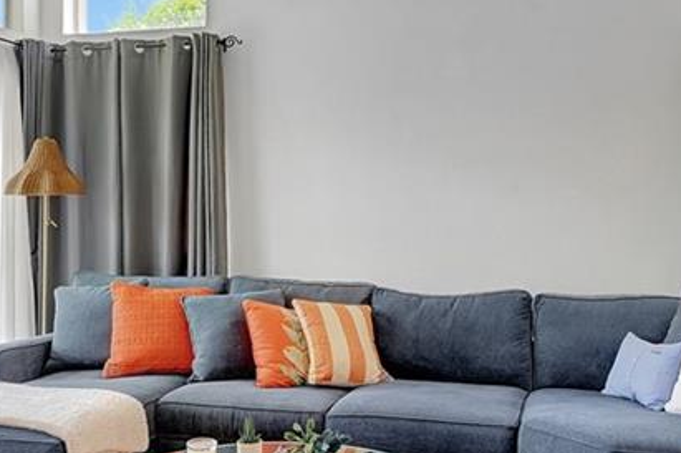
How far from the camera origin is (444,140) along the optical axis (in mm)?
4474

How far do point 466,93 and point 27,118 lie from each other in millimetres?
2399

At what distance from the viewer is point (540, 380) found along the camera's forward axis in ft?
11.9

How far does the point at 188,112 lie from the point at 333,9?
947 millimetres

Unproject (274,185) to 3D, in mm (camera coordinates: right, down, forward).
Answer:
(-348, -219, 4741)

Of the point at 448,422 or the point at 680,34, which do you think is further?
the point at 680,34

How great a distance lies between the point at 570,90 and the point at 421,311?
1373 millimetres

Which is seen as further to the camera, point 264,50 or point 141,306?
point 264,50

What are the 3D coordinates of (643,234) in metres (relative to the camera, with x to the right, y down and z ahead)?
(1.49, 0.04, 4.19)

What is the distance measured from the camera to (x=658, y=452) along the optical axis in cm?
266

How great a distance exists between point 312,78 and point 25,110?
159 cm

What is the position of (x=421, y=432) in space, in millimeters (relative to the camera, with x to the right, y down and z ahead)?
(305, 760, 3174)

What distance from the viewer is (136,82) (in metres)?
4.82

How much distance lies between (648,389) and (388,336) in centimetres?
119

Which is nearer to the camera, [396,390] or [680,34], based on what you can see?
[396,390]

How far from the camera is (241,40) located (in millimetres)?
4793

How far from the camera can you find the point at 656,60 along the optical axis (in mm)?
4172

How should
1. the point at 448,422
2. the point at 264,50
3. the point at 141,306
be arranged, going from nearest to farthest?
the point at 448,422, the point at 141,306, the point at 264,50

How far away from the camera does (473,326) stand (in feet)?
12.3

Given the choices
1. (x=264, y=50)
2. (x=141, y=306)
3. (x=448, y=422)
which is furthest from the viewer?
(x=264, y=50)

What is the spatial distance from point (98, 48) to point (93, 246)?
108 cm

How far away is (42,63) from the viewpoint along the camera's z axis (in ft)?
16.2

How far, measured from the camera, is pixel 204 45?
4.70 metres
